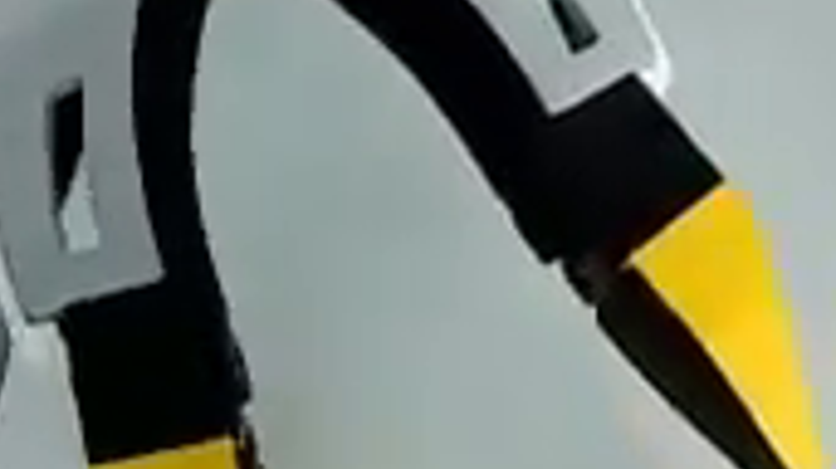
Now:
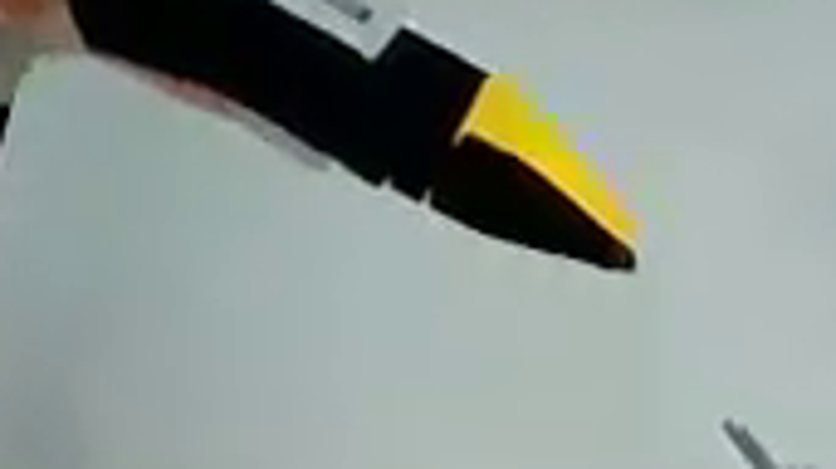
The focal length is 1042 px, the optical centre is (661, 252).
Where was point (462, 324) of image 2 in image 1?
hidden
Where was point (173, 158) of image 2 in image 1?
[290, 55]
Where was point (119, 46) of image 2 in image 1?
moved
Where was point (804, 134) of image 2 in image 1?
out of view
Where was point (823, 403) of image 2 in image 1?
out of view
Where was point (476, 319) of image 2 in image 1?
hidden
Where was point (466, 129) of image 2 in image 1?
moved
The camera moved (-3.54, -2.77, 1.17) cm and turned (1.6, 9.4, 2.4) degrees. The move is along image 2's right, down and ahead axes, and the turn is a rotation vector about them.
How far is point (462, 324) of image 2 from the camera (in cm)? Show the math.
Match in image 1: hidden, so can't triangulate
Estimated depth ~ 30.4 cm
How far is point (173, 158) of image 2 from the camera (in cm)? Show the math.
Match in image 1: (290, 55)
Lens distortion: too large to triangulate
Estimated depth ~ 38.2 cm
